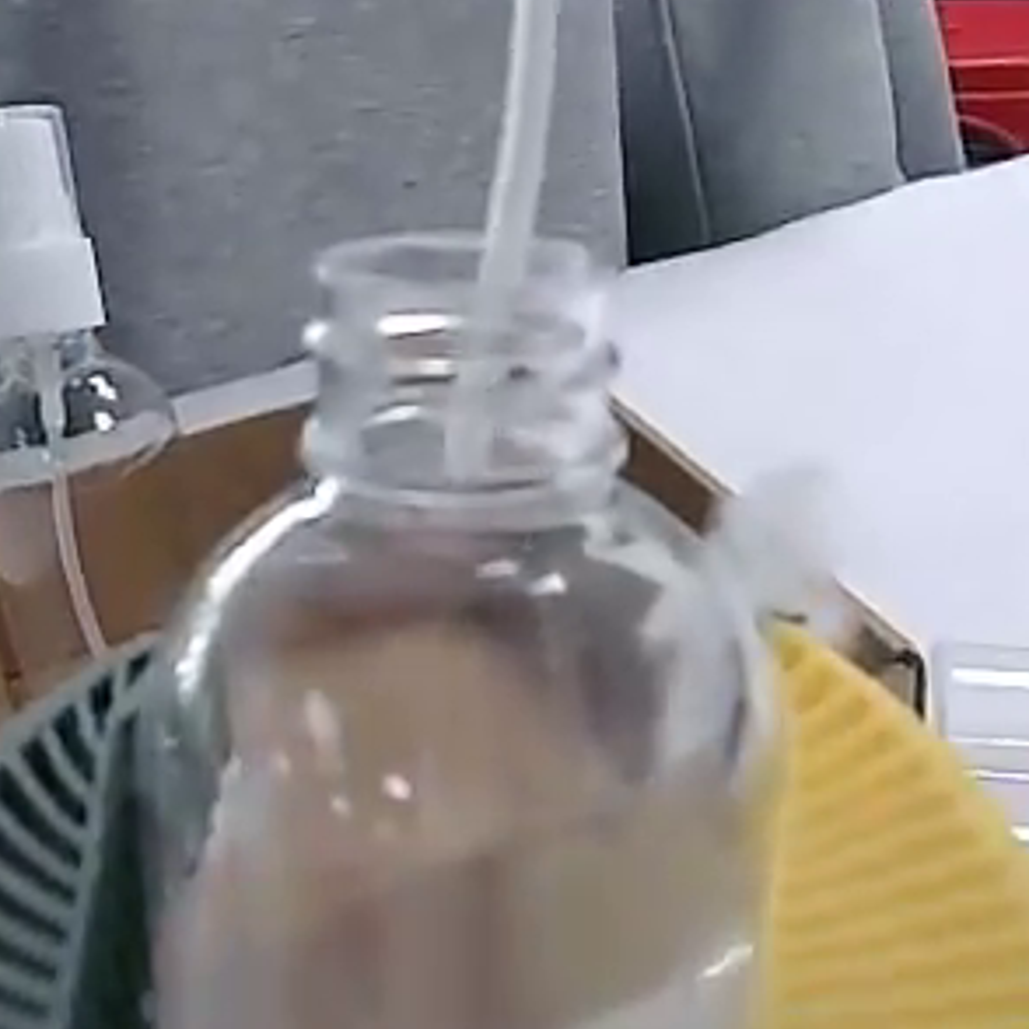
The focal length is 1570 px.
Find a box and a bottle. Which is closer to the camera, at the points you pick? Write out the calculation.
Box: at (222, 446), depth ≈ 38.1 cm
Bottle: at (453, 708), depth ≈ 9.8 cm
Comparison: 9.8 < 38.1
Answer: bottle
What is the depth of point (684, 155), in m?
0.570
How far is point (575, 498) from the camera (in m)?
0.105
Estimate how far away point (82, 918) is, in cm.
9.1
